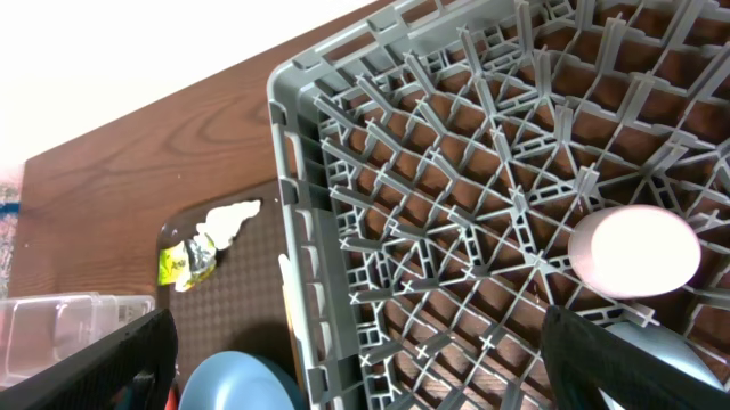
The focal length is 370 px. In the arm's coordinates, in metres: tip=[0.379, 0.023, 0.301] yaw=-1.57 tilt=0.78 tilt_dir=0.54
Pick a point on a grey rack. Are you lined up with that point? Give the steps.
Grey rack: pixel (483, 119)
Spot straight below the gripper: (503, 299)
Offset right in the image ≈ -0.007 m
Offset up in the image ≈ 0.187 m
Image right, in the arm's axes = (cos(yaw), sin(yaw)) = (cos(-1.57), sin(-1.57)) = (0.001, -1.000)
Image up, in the arm's axes = (-sin(yaw), cos(yaw)) = (1.000, 0.001)
Move = offset right × image right + offset up × image up = -0.007 × (0.001, -1.000) + 0.187 × (1.000, 0.001) = (0.187, 0.007) m
New position = tip + move = (0.379, 0.023) + (0.187, 0.007) = (0.566, 0.030) m
Distance to move = √(0.187² + 0.007²) = 0.187 m
Lined up (within 0.02 m)? 0.187 ≥ 0.02, so no
